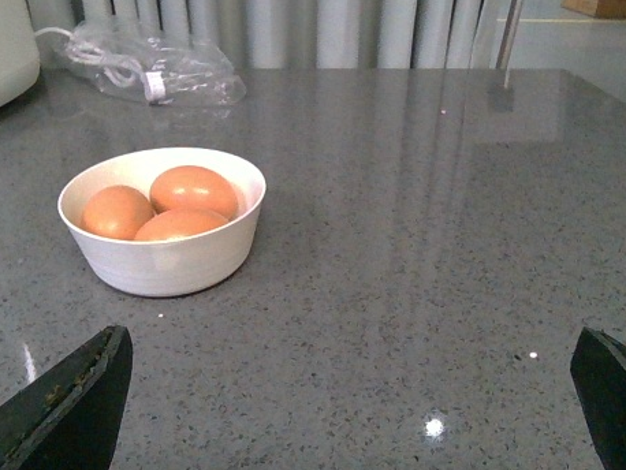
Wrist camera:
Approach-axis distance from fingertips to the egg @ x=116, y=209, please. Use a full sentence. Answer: The axial distance from the jaws to the egg @ x=116, y=209 is 20.0 centimeters.
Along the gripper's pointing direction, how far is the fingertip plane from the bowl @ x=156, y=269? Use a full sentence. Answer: Along the gripper's pointing direction, the bowl @ x=156, y=269 lies ahead of the fingertips by 16.1 centimeters.
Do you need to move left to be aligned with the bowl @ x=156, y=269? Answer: Yes
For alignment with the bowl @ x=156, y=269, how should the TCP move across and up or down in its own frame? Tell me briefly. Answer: It's 8.4 centimeters left and 9.6 centimeters down.
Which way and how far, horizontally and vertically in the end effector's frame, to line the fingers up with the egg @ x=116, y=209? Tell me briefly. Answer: It's 11.4 centimeters left and 8.1 centimeters down.
